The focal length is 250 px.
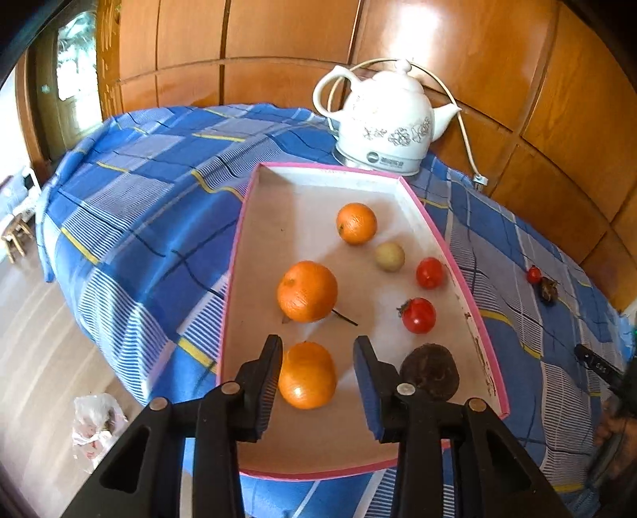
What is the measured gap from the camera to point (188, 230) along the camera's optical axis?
198 millimetres

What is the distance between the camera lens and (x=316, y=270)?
0.528 feet

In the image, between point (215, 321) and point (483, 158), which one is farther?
point (483, 158)

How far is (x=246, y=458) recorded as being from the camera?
0.110 m

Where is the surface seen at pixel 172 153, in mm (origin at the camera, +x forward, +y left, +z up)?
(343, 258, 223)

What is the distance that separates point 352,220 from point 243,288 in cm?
11.0

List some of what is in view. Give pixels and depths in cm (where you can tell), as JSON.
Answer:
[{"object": "dark brown fruit", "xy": [430, 371], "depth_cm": 13.5}, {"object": "plastic bag", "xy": [98, 422]}, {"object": "white kettle", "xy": [386, 128], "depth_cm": 28.3}, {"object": "pink-rimmed white tray", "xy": [303, 199], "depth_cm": 27.4}, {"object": "pale small fruit", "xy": [390, 256], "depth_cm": 20.6}, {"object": "orange", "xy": [307, 375], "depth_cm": 12.3}]

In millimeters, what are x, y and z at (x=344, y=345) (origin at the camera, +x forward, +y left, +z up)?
(169, -20, -48)

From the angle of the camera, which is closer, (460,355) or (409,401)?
(409,401)

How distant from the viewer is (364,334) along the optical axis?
17.6cm

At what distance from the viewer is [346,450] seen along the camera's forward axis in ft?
0.399

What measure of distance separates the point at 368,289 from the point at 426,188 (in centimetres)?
25.5

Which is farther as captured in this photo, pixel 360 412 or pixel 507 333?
pixel 507 333

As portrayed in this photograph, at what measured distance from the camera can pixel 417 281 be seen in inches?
8.50

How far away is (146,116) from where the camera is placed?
0.450 meters

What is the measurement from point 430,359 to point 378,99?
0.326 meters

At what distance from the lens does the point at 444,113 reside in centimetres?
28.5

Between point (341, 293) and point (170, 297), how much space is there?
13.5cm
